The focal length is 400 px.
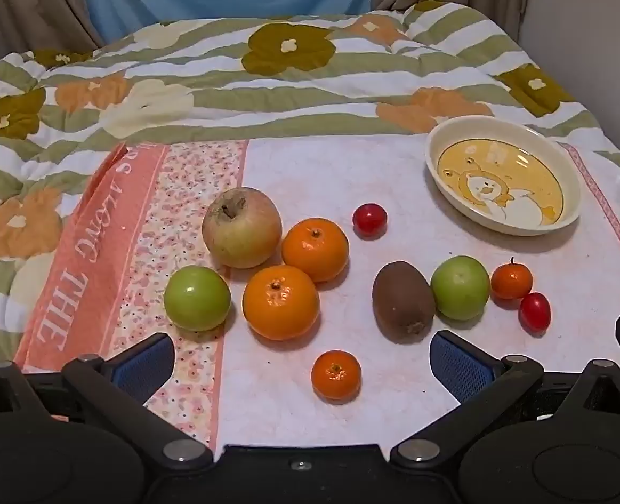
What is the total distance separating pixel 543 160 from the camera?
1.474 feet

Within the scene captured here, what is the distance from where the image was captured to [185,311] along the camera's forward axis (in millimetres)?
308

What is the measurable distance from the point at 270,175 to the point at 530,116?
739 millimetres

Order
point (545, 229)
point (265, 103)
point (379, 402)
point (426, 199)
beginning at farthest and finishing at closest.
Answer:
point (265, 103)
point (426, 199)
point (545, 229)
point (379, 402)

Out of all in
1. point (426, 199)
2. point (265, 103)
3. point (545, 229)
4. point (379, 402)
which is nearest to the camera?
point (379, 402)

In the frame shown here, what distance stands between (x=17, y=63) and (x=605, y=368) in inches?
61.55

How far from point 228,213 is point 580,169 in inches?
18.59

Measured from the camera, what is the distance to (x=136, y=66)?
1027 mm

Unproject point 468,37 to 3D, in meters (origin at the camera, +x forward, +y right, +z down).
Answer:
(1.048, 0.502, -0.671)

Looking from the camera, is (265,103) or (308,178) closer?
(308,178)

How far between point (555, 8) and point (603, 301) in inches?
51.20

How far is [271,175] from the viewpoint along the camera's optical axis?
0.463 m

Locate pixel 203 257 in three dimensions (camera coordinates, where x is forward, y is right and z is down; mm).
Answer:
(391, -107, 6)

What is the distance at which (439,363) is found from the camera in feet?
0.443

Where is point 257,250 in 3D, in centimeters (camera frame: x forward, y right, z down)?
(34.4, -4.5, -0.1)

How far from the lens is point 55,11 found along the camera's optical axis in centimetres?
110.3

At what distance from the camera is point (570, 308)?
1.087 ft

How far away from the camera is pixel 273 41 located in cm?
102.5

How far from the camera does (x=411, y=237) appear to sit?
0.397m

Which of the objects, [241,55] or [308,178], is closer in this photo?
[308,178]

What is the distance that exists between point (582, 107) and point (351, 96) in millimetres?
606

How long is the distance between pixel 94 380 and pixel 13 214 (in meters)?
0.889

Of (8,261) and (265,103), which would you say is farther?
(265,103)
